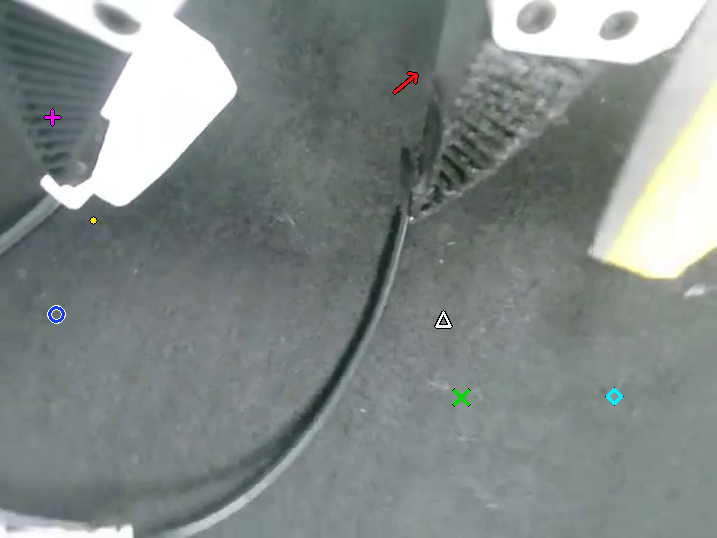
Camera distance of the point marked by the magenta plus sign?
9.5 centimetres.
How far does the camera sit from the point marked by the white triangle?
16.8 centimetres.
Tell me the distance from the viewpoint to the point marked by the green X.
16.7 centimetres.
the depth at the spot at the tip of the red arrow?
17.2 centimetres.
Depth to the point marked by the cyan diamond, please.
17.7 centimetres.
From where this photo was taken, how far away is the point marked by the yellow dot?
15.1 centimetres.
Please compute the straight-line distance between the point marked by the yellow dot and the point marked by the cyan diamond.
17.8 centimetres.
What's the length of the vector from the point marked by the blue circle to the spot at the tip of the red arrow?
13.5 centimetres.
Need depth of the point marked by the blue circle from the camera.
14.8 centimetres.
